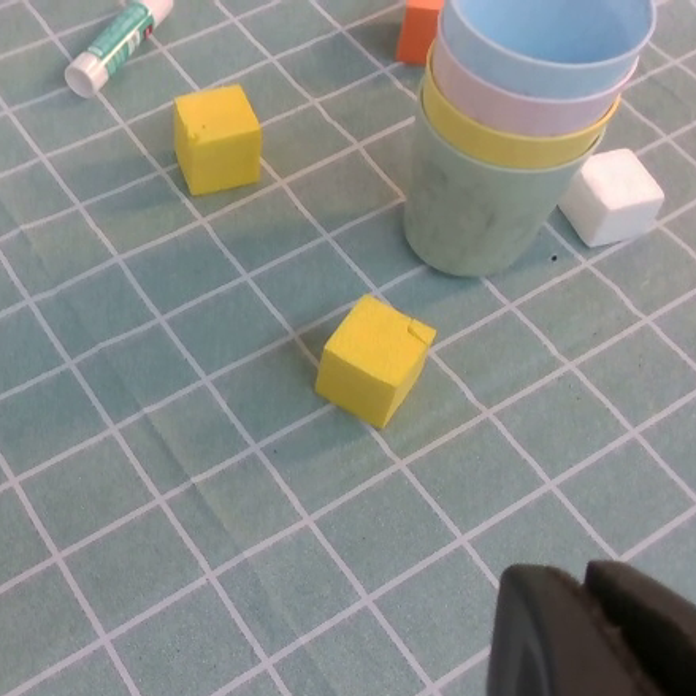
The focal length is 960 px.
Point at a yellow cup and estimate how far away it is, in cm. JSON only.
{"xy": [504, 149], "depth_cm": 37.9}
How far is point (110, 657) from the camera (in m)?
0.365
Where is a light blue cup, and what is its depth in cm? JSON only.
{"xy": [522, 62], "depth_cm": 34.8}
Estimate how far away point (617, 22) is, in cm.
37.0
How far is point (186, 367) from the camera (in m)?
0.434
